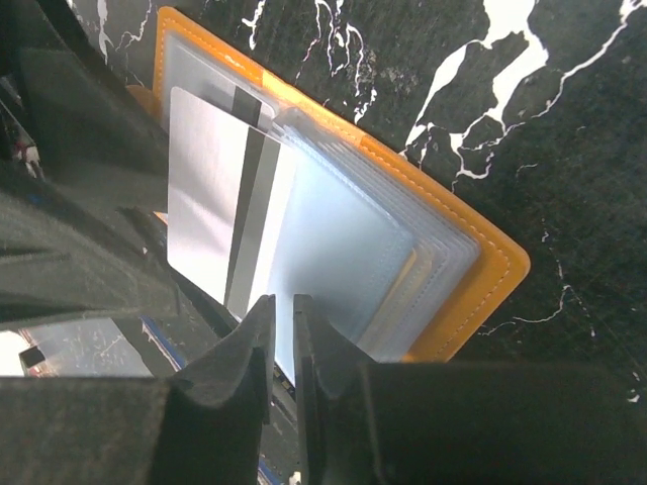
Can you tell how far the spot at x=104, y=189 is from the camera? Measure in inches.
That's 6.8 inches.
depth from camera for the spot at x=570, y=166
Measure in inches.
4.0 inches or so.
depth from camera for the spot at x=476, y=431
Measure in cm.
Its depth is about 3.1 centimetres.
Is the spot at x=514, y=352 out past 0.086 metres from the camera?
yes
